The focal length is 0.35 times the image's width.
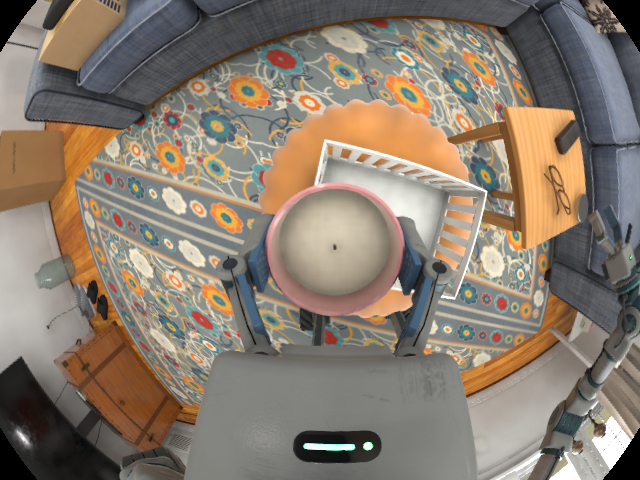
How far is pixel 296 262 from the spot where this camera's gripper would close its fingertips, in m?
0.028

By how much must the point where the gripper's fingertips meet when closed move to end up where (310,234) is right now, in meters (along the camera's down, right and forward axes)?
(-0.002, -0.015, -0.003)

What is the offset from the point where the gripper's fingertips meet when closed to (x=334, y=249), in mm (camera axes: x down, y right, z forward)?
(7, -1, -10)

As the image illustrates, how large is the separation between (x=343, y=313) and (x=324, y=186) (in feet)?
0.232

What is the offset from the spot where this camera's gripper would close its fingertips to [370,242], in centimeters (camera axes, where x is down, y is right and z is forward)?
(0.3, 2.1, -0.4)

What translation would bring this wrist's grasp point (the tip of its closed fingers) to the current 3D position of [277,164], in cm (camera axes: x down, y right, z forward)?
(-11.7, -7.5, 19.5)

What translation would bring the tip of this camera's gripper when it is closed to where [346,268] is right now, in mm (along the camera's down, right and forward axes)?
(19, 7, 1)

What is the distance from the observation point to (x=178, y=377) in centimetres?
111.1

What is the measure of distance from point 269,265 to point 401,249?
0.070 metres

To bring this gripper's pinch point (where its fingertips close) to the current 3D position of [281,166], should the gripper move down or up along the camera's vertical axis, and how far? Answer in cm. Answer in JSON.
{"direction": "up", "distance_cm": 11.3}

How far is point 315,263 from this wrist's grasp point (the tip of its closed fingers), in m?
0.020

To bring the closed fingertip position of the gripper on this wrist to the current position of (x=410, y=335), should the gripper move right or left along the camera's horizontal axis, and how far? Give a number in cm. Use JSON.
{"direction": "right", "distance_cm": 2.6}

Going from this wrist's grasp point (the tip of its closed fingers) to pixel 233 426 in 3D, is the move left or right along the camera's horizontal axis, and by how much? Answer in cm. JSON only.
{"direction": "left", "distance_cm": 2.9}

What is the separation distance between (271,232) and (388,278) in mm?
69

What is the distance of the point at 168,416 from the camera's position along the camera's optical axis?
1.054m

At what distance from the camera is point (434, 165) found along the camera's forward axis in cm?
30.8

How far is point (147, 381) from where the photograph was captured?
3.511 ft

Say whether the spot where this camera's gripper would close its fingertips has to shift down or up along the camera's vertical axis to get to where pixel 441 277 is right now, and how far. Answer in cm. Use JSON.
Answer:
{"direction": "down", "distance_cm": 1.8}

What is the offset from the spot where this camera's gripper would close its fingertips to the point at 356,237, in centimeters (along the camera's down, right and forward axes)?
(0.0, 1.3, -0.4)

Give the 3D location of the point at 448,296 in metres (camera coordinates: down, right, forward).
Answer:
(0.070, 0.159, 0.239)
